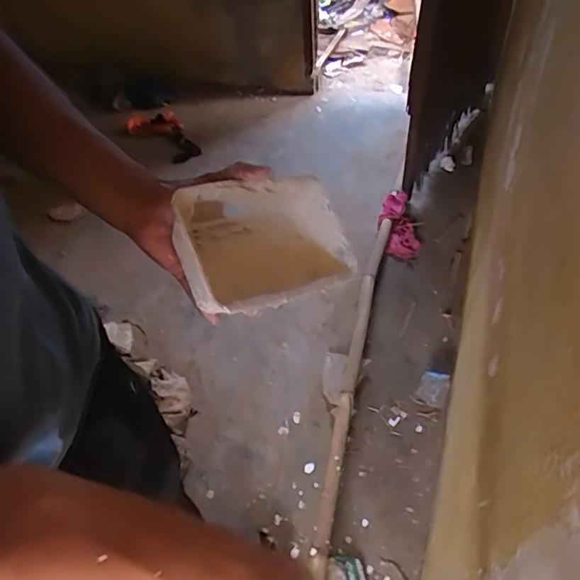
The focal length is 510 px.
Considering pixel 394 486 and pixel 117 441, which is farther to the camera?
pixel 394 486

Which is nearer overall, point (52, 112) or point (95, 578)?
point (95, 578)

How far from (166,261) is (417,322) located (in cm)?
118.0

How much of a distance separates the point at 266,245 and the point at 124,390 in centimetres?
30.5

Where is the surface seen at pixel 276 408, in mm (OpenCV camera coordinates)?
(-36, 327, 1393)

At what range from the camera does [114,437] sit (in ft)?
2.229

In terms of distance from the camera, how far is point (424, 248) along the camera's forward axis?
5.904ft

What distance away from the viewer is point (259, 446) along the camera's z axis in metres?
1.333

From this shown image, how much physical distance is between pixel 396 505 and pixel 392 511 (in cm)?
1.7

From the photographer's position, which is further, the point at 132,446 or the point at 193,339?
the point at 193,339

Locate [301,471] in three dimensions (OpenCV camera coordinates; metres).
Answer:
(0.029, 0.455, 1.268)

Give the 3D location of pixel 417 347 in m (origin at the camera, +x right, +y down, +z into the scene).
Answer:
(0.376, 0.170, 1.489)

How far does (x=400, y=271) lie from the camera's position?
169.1 centimetres

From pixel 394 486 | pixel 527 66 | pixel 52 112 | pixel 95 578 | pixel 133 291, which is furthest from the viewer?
pixel 133 291

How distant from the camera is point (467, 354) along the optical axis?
1031 mm

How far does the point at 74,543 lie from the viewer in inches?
14.50

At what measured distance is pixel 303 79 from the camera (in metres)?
2.285

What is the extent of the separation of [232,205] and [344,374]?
986mm

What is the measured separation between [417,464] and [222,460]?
1.642 feet

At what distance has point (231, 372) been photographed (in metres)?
1.477

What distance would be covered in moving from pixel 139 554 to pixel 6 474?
0.115m

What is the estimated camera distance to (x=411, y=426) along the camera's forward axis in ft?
4.397

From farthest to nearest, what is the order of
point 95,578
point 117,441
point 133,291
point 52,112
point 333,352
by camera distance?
point 133,291 → point 333,352 → point 117,441 → point 52,112 → point 95,578
